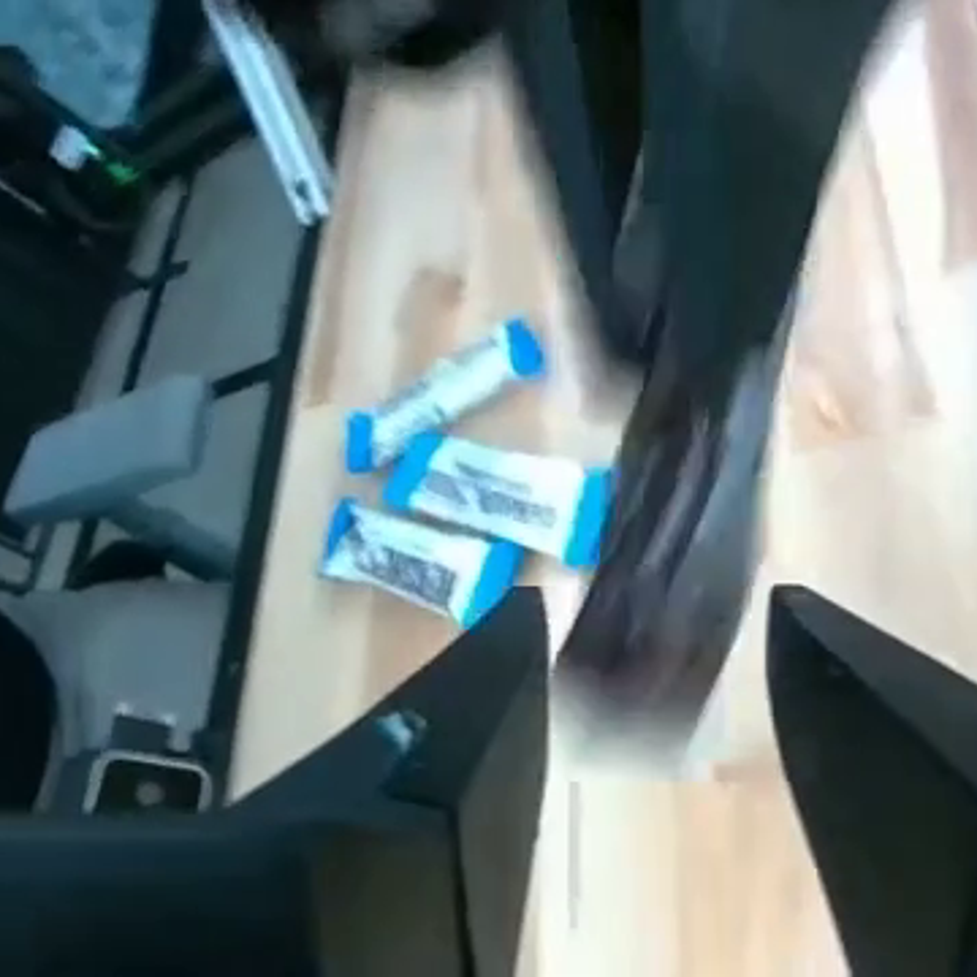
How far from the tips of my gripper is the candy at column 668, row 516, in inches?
The separation between the fingertips and the candy at column 668, row 516 measures 0.6in.
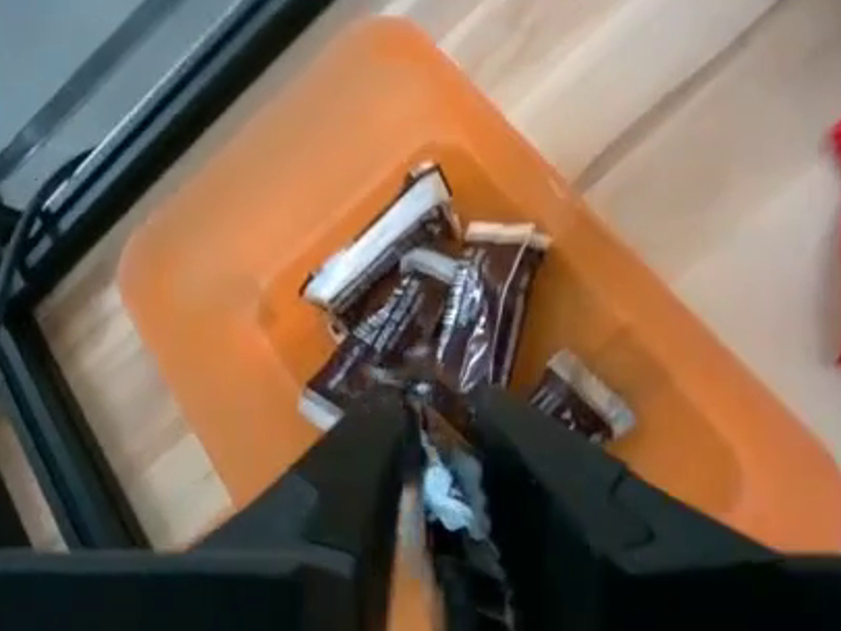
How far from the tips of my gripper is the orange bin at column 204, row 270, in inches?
The separation between the fingertips and the orange bin at column 204, row 270 measures 6.3in.
